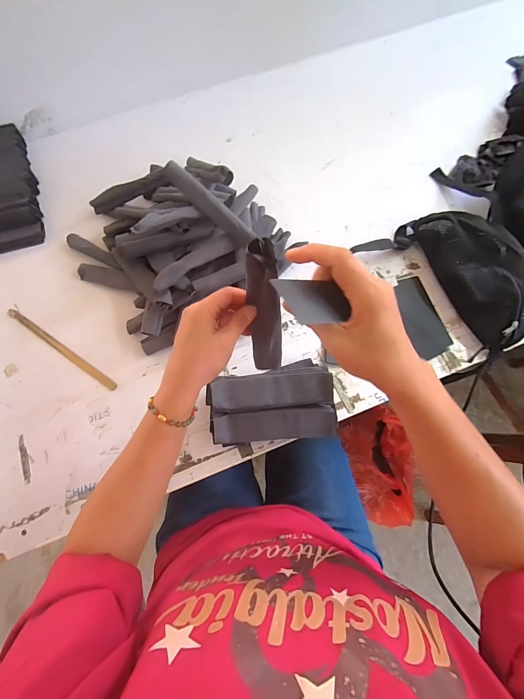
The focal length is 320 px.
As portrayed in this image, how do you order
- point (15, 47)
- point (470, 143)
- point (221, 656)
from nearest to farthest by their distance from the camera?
point (221, 656) < point (15, 47) < point (470, 143)

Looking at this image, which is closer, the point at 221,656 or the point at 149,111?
the point at 221,656

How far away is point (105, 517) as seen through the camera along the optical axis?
308mm

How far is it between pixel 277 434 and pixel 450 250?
475 mm

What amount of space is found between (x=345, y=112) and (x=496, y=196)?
40.4 cm

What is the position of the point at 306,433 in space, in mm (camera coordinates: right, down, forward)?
(66, 129, 491)

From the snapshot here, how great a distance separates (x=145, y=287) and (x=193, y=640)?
494mm

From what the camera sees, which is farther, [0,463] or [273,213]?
[273,213]

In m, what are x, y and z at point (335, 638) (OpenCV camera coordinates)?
(0.054, 0.216, 0.239)

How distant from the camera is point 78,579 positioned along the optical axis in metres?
0.287

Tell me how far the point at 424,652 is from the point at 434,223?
651 millimetres

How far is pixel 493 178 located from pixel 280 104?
51.2 cm

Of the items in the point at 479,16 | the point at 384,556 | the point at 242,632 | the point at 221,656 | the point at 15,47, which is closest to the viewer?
the point at 221,656

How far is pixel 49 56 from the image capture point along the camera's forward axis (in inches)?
25.72

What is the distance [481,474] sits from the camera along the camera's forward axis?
0.286 meters

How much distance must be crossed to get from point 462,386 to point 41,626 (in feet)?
4.892

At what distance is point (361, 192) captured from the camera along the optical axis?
0.722 m

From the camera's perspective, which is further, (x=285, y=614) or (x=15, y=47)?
(x=15, y=47)

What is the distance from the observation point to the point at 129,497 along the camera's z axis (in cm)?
31.5

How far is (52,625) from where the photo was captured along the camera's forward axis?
23.6 cm

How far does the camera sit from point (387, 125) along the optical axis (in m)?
0.789

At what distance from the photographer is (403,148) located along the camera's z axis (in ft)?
2.511

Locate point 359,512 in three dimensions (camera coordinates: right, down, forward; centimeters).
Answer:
(16.7, 28.5, 56.5)
